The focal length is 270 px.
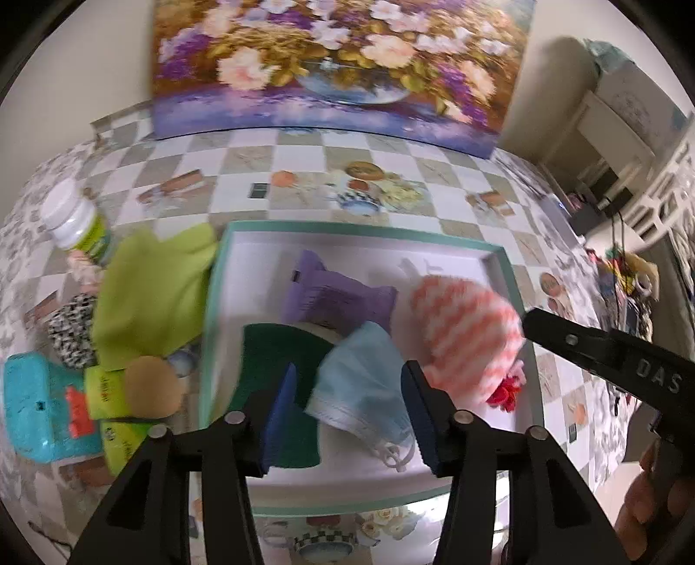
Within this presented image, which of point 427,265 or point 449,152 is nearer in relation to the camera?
point 427,265

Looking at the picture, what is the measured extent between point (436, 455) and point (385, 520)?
0.17 metres

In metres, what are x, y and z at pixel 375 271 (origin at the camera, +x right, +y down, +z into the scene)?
(0.028, -0.025, 0.250)

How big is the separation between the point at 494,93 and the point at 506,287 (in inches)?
13.72

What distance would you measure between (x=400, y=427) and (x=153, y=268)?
0.718 ft

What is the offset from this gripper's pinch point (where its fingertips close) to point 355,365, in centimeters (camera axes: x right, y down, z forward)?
(0.6, 0.7, 3.5)

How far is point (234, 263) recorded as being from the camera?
0.735 feet

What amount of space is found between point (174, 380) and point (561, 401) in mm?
411

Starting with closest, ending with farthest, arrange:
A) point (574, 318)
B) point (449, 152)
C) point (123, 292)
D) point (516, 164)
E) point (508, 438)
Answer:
point (508, 438), point (123, 292), point (574, 318), point (449, 152), point (516, 164)

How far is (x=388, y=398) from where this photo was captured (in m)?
0.17

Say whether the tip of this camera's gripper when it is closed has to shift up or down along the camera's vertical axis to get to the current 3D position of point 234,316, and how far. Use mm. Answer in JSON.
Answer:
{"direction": "up", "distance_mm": 20}

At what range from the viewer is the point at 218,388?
17.8 centimetres

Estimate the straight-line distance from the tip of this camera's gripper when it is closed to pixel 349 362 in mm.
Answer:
35

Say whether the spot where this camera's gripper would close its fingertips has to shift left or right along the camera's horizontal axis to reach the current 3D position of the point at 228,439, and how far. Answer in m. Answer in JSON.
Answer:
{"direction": "left", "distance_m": 0.034}

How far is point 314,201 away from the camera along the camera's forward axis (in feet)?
0.91

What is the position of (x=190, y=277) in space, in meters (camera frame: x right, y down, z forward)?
(-0.124, -0.017, 0.186)

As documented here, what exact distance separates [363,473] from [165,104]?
51.7 cm

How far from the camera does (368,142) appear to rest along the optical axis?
0.34m

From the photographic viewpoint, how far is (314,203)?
0.28m

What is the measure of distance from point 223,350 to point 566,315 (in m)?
0.43

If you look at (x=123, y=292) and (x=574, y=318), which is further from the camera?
(x=574, y=318)

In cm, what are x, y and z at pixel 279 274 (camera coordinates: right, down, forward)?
(-5.9, -2.2, 23.1)

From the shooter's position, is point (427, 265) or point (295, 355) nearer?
point (295, 355)

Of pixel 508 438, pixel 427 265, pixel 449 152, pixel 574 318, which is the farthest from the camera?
pixel 449 152

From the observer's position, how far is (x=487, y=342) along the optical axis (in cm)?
16.9

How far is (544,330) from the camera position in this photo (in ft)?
0.37

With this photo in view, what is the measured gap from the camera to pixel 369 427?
0.499 ft
